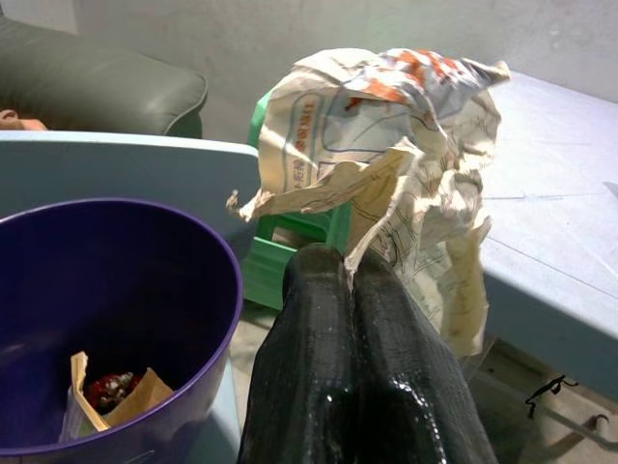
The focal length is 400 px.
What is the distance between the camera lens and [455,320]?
0.15m

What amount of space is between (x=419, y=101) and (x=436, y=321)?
0.265 ft

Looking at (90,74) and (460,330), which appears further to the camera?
(90,74)

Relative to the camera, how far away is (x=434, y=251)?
14.6cm

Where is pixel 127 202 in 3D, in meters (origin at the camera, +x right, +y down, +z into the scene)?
(-0.216, -0.036, 0.464)

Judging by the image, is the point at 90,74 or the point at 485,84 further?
the point at 90,74

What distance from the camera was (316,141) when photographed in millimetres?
110

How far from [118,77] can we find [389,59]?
35.31 inches

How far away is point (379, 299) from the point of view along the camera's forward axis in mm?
70

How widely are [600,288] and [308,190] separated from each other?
0.774 ft

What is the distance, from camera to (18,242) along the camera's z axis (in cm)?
42.9

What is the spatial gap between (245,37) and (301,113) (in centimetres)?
110.2

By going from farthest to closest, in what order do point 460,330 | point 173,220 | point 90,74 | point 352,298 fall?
point 90,74
point 173,220
point 460,330
point 352,298

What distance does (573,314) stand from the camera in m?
0.22

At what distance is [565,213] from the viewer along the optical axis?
1.067 ft

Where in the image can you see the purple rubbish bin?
(117, 319)

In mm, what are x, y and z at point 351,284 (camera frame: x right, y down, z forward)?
(8, 11, 80)

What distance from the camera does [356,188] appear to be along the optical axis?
0.11 m
